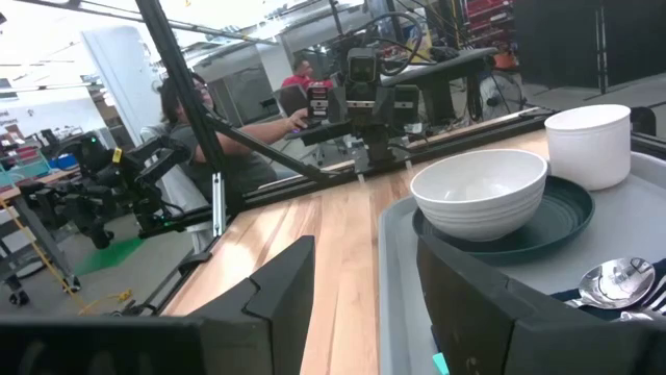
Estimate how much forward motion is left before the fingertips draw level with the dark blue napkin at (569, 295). 14.1 cm
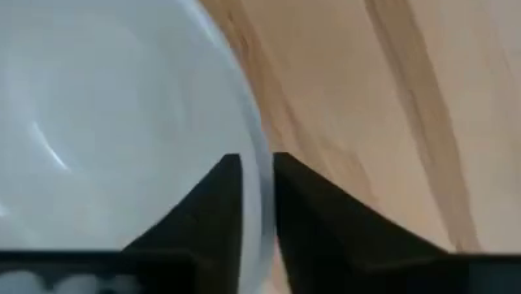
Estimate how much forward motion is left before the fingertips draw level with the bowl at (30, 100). 6.0 cm
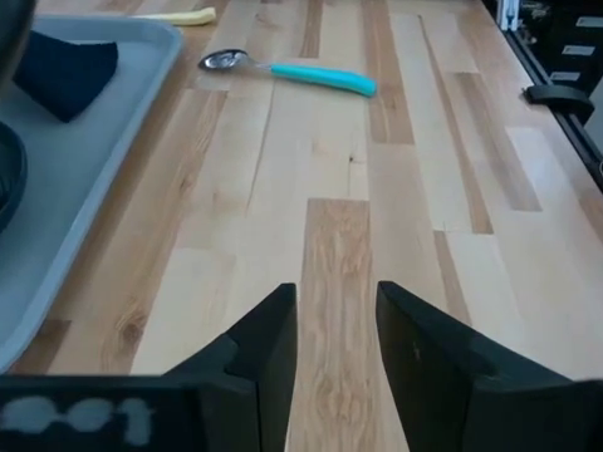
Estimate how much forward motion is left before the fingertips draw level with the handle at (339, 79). 33.4 cm
